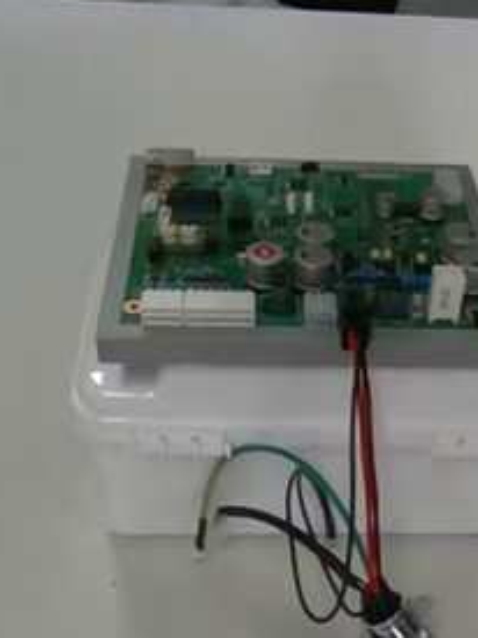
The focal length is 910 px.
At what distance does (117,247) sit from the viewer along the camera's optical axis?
0.474 m

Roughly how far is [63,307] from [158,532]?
0.762 feet

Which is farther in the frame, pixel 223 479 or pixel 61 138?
pixel 61 138

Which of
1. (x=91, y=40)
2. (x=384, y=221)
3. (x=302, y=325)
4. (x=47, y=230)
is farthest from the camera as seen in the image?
(x=91, y=40)

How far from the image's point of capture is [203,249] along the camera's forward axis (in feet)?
1.541

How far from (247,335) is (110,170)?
17.45 inches

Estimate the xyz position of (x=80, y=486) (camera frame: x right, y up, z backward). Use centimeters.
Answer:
(-9.2, -9.8, -53.7)

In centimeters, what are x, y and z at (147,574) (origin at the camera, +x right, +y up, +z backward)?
(-5.0, -13.8, -48.5)

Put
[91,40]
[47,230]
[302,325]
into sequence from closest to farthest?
1. [302,325]
2. [47,230]
3. [91,40]

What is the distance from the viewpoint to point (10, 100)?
92.1 cm

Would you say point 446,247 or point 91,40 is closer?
point 446,247

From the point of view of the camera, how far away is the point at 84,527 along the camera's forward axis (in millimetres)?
513

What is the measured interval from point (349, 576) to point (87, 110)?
0.596 metres

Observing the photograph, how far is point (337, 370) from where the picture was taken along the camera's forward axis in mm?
419

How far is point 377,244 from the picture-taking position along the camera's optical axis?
1.557 ft

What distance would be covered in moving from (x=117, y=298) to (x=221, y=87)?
1.831 ft

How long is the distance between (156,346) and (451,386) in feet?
0.450

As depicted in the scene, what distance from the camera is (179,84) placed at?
95.5cm

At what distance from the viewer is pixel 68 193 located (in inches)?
31.05

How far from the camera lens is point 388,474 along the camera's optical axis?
45.3 cm

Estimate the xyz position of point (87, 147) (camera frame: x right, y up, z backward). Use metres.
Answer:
(-0.130, 0.147, -0.852)

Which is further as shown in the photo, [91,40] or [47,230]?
[91,40]

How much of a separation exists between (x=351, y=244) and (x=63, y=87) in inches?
21.82
